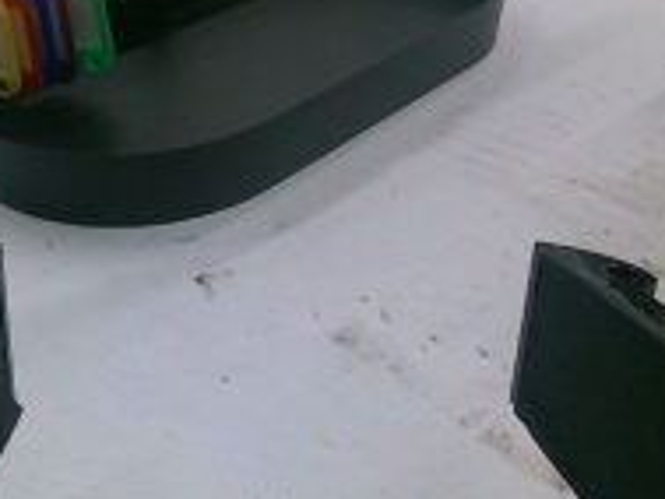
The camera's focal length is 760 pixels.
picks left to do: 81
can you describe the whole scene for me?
a dark tray with rounded corners sits on a scuffed white surface, with some colourful plastic items at its left end. dark gripper fingers poke in from the left and right edges. the white surface has brownish smudges and small dark marks on it.
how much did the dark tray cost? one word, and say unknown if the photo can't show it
unknown
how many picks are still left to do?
81 picks
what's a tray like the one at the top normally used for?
it's normally used for holding small items and keeping them together.
Straight-line distance, the tags located at column 22, row 29 to the tray wall located at column 188, row 163 in inches? Tell me briefly.
roughly 4.1 inches
